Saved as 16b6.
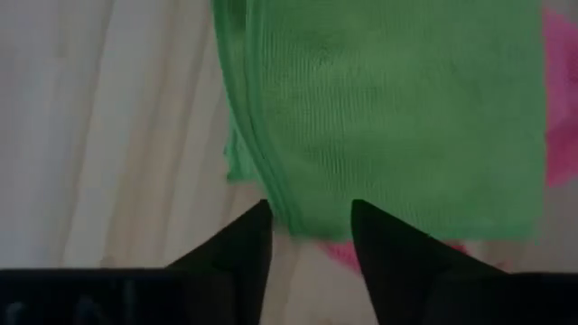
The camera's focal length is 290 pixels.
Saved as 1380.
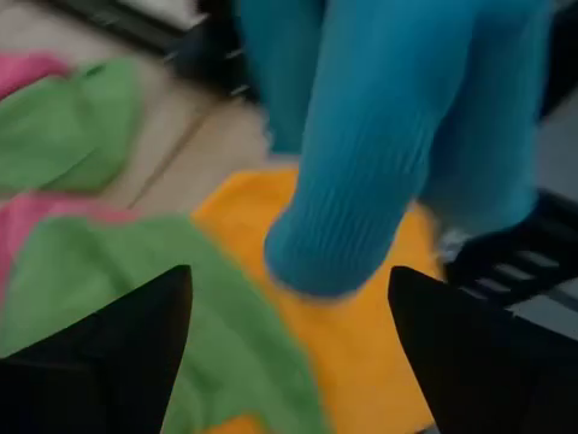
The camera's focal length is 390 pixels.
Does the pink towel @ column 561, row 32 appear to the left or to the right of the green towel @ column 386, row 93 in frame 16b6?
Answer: right
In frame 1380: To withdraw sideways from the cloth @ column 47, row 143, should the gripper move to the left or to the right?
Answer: right
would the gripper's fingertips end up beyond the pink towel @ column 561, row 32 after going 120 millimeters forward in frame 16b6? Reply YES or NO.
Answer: YES
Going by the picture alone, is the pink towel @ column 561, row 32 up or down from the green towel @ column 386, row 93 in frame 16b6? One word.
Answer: up
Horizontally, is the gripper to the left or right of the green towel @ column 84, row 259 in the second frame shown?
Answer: right
